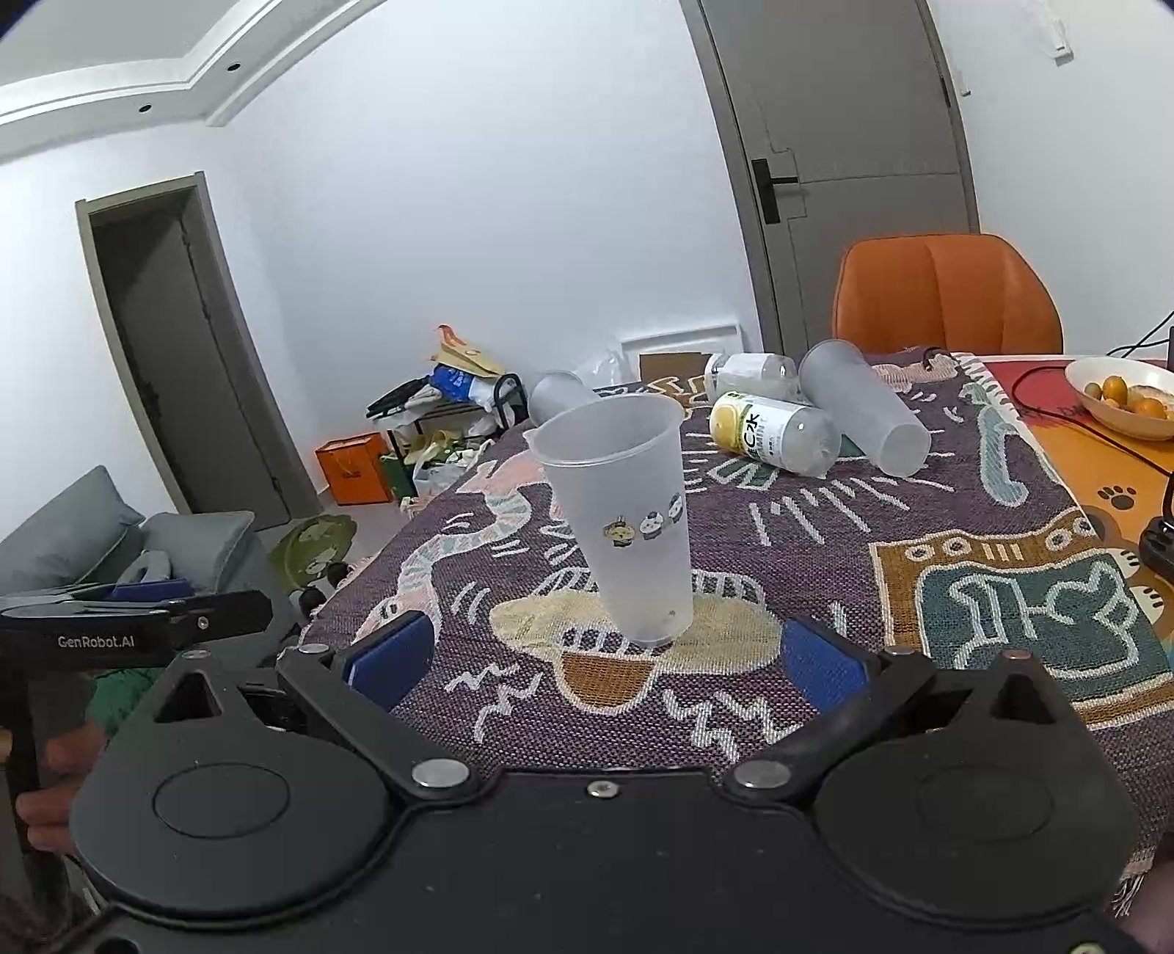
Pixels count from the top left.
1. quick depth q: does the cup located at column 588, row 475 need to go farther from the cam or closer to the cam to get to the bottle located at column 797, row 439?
farther
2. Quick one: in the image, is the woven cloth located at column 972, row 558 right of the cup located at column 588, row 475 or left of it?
right
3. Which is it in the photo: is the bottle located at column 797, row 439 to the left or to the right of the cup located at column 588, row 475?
right
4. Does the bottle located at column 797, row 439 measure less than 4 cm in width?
nope
